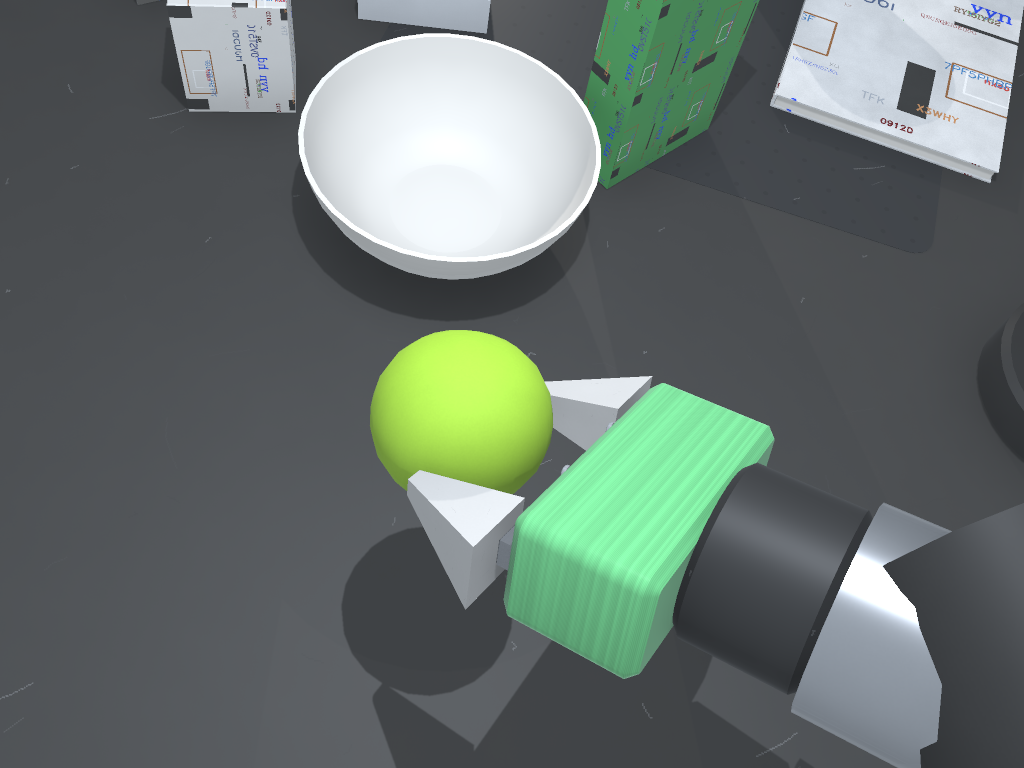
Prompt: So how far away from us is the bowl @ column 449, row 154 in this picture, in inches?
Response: 26.3

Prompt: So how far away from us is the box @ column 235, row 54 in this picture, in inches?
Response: 24.8

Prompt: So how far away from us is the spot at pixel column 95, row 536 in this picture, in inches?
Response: 20.5

